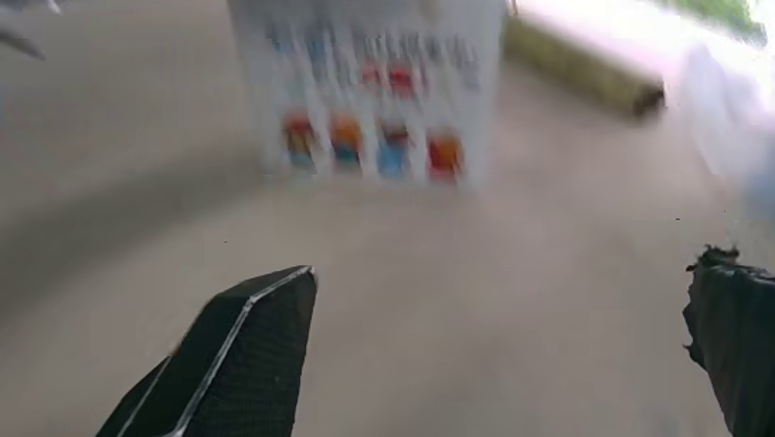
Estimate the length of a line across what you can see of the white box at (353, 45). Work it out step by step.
Real span ≈ 16.6 cm
Edge pixels: (234, 36), (500, 58)
Span in the image = √((500 − 234)² + (58 − 36)²) = 267 px
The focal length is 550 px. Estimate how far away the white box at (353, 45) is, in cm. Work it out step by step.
Distance from the camera = focal length × real span / span in the image = 550 × 16.6 / 267 = 34.2 cm
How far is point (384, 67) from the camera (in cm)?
33.9
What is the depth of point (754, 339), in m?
0.080
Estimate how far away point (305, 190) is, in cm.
38.9
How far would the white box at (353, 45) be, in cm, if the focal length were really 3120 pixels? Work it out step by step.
Distance from the camera = focal length × real span / span in the image = 3120 × 16.6 / 267 = 194.0 cm
